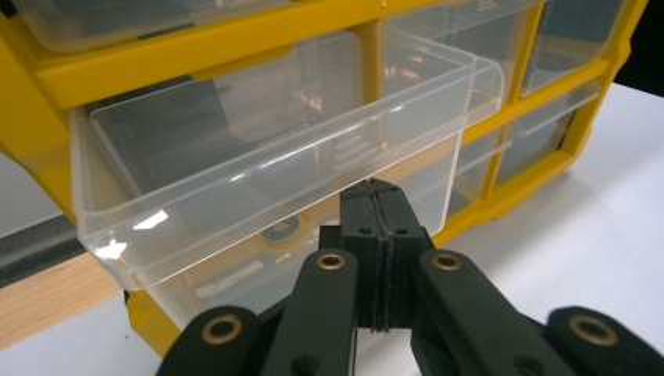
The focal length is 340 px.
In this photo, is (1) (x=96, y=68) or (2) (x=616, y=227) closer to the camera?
(1) (x=96, y=68)

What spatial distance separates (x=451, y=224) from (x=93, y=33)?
265 mm

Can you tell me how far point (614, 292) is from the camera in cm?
25.6

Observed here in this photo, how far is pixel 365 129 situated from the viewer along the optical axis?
0.299 feet

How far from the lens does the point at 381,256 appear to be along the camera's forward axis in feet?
0.270

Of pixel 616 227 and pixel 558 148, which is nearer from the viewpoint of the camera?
pixel 616 227

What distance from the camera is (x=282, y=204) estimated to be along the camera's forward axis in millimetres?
90

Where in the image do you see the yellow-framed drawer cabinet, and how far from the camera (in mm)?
(96, 71), 97 mm

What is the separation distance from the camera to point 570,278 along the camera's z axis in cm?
26.7

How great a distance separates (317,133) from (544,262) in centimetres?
27.3

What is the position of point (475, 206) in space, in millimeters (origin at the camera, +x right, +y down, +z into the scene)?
(125, 15, 298)

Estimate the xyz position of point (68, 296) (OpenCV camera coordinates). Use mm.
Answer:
(-247, 101, 315)

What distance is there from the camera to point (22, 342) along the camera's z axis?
0.866ft

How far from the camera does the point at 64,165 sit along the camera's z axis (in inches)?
3.84

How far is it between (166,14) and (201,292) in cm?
9.5

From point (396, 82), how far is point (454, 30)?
4.1 cm

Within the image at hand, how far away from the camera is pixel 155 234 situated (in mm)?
73

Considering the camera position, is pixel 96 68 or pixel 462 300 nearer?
pixel 462 300

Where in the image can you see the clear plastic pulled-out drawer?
(268,149)
